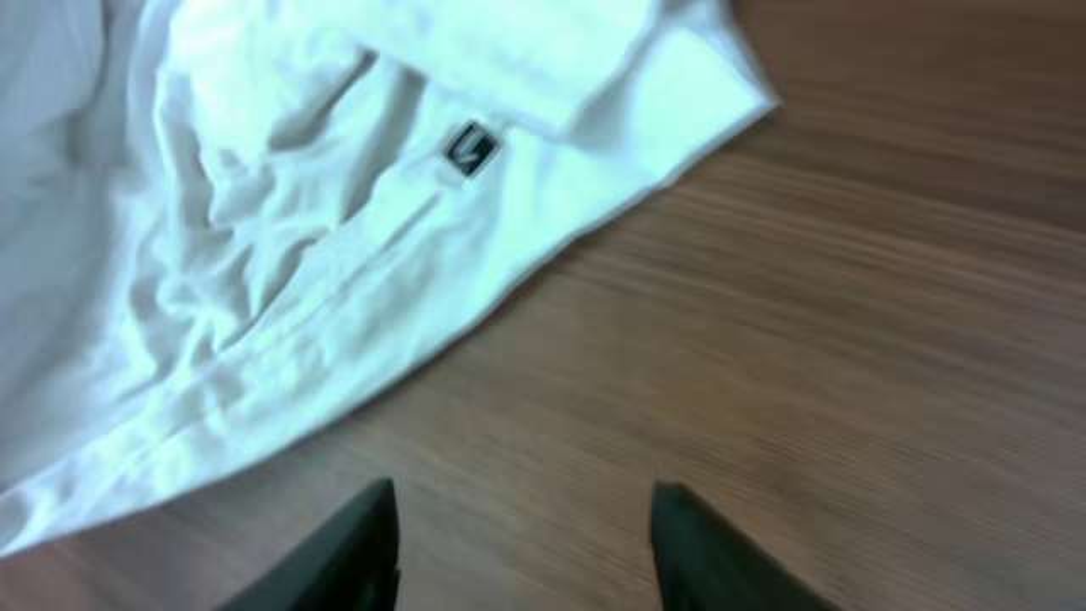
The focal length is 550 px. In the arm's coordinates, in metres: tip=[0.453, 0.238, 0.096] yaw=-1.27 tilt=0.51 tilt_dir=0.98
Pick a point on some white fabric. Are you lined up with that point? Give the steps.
White fabric: at (235, 282)
Where the gripper would land: (636, 393)
Error right in the picture ≈ -0.188 m
Error up in the picture ≈ 0.038 m
Picture right, in the arm's axes = (cos(yaw), sin(yaw)) = (cos(-1.27), sin(-1.27)) = (0.296, -0.955)
Picture up, in the arm's axes = (-sin(yaw), cos(yaw)) = (0.955, 0.296)
Move = error right × picture right + error up × picture up = -0.188 × (0.296, -0.955) + 0.038 × (0.955, 0.296) = (-0.019, 0.191) m
Goal = tip + move = (0.453, 0.238) + (-0.019, 0.191) = (0.434, 0.429) m
Length of the move = √((-0.019)² + 0.191²) = 0.192 m
Lined up (within 0.02 m)? 0.192 ≥ 0.02, so no
